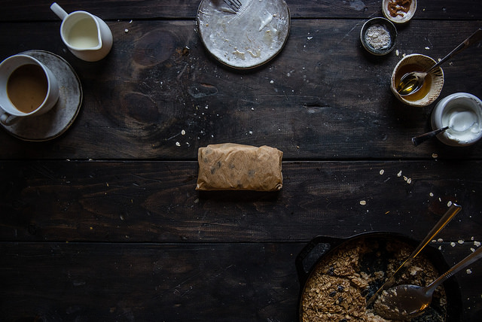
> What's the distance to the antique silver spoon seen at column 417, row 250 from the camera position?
0.713 m
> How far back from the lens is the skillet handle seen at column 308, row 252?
0.721 m
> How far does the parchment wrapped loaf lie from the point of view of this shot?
0.778 m
